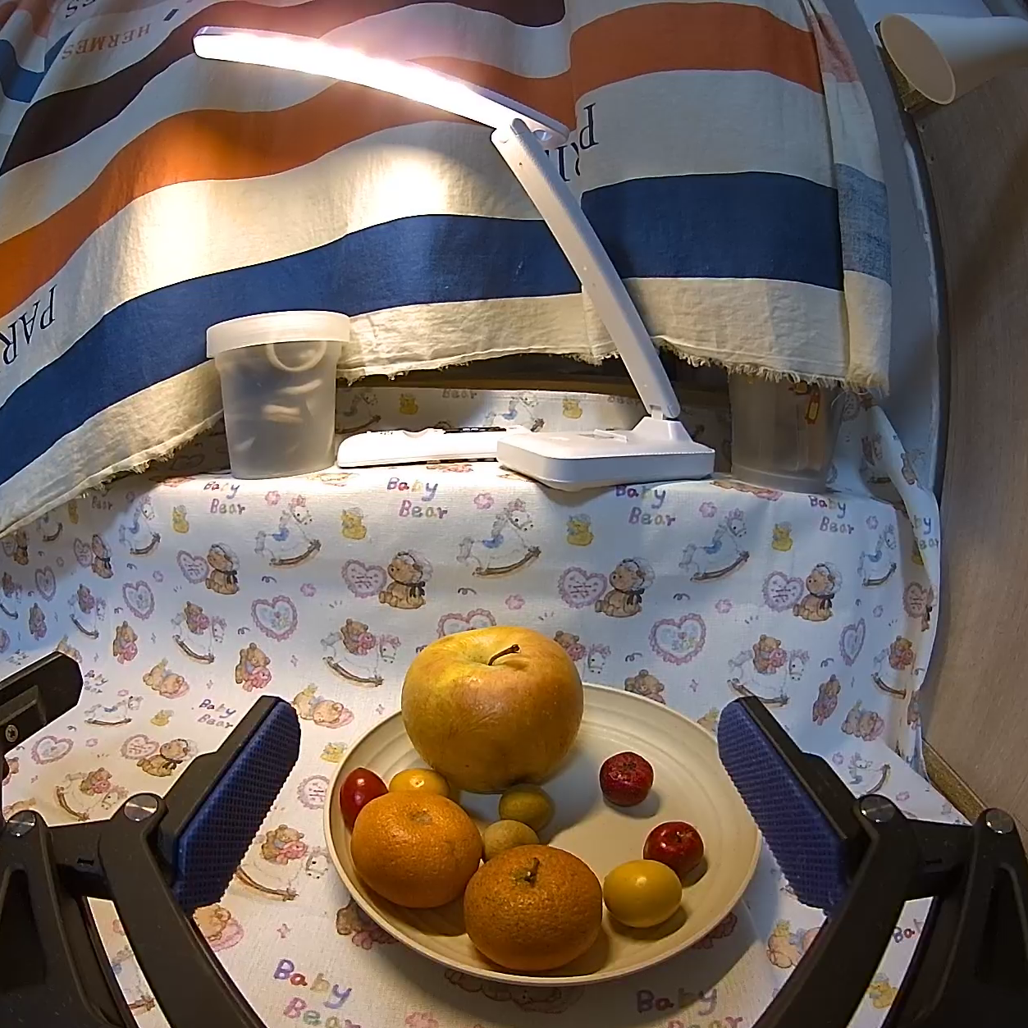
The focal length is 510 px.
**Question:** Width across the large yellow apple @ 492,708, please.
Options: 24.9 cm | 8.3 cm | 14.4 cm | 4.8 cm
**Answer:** 8.3 cm

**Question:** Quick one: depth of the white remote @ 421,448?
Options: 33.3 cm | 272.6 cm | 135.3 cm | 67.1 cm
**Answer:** 33.3 cm

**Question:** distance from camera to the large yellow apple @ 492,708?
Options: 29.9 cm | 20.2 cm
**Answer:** 20.2 cm

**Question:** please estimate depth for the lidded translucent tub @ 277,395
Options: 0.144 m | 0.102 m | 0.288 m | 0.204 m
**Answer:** 0.288 m

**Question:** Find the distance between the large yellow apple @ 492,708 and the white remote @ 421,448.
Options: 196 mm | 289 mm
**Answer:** 196 mm

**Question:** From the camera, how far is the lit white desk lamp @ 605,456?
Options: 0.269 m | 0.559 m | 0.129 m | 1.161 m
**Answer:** 0.269 m

